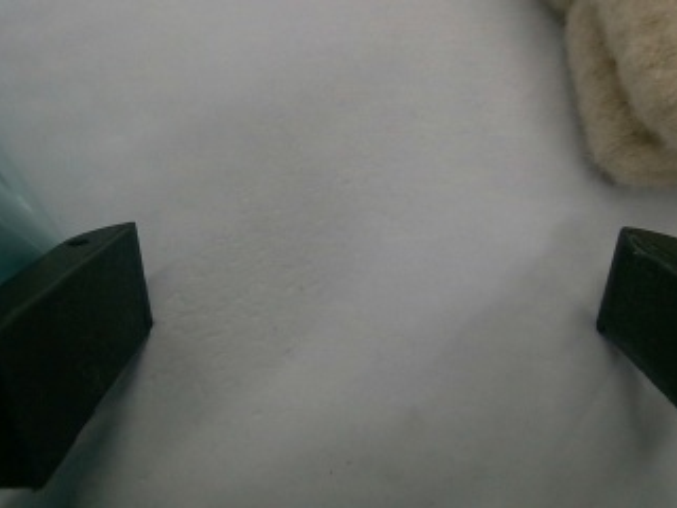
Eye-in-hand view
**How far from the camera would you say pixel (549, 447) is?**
roughly 8.5 centimeters

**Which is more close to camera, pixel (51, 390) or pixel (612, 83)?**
pixel (51, 390)

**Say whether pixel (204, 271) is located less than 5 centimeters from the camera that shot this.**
no

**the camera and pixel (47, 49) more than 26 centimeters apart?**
no

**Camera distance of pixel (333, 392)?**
roughly 8.8 centimeters

